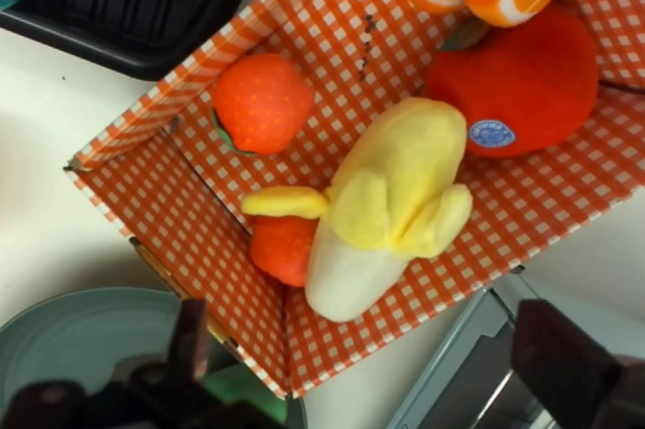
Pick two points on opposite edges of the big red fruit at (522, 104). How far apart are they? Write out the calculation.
True size ≈ 6.4 cm
Edge pixels: (491, 29), (540, 148)
Apparent size = √((540 − 491)² + (148 − 29)²) = 129 px
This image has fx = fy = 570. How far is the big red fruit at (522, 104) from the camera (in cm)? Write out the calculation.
Depth = focal length × true size ÷ apparent size = 570 × 6.4 ÷ 129 = 28.3 cm
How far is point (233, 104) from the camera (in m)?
0.301
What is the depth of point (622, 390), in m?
0.108
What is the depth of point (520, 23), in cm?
26.7
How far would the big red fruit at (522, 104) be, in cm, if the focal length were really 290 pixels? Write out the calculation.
Depth = focal length × true size ÷ apparent size = 290 × 6.4 ÷ 129 = 14.4 cm
